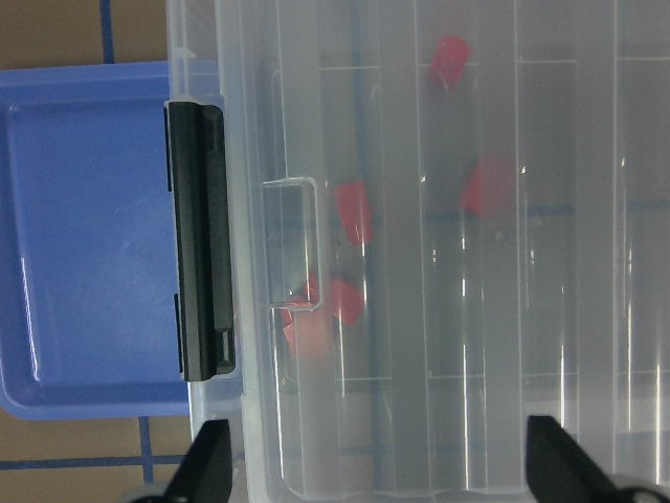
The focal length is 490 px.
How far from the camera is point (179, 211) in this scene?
30.3 centimetres

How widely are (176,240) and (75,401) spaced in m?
0.281

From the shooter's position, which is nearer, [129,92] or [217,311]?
[217,311]

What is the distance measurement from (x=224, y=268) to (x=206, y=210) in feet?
0.129

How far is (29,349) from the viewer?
48.7 cm

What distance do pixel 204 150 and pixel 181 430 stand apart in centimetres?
32.0

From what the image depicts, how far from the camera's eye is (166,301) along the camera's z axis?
483mm

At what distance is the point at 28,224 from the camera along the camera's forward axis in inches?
18.79

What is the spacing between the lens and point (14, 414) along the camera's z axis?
0.469 m

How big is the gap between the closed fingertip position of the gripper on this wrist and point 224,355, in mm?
182

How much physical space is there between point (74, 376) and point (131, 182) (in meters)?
0.206

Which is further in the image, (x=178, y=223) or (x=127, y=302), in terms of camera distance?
(x=127, y=302)

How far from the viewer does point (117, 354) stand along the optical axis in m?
0.489

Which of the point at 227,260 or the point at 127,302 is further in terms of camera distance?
the point at 127,302

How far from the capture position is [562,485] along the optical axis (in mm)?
121

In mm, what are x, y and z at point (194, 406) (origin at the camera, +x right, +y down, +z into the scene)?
(-93, 99, 314)

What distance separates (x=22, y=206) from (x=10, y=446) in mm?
250

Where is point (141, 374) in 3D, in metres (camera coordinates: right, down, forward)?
(-0.198, 0.122, 0.491)

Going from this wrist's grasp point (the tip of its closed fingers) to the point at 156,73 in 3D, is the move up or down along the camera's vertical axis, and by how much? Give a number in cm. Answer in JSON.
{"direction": "up", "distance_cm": 22.0}

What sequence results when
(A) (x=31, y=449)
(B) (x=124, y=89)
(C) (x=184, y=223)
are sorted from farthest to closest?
(A) (x=31, y=449) > (B) (x=124, y=89) > (C) (x=184, y=223)

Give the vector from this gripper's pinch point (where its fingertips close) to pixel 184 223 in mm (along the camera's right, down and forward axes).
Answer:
(-108, -76, 144)

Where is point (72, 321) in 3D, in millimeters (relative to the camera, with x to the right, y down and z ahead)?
(-265, 68, 486)

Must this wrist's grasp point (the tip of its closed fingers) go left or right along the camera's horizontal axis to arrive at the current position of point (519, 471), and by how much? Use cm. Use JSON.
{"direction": "right", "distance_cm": 9.7}

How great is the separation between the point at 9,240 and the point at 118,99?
0.174m

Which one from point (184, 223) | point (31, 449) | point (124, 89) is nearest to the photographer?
point (184, 223)

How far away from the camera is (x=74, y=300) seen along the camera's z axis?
1.587 ft

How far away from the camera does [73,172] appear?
0.472 meters
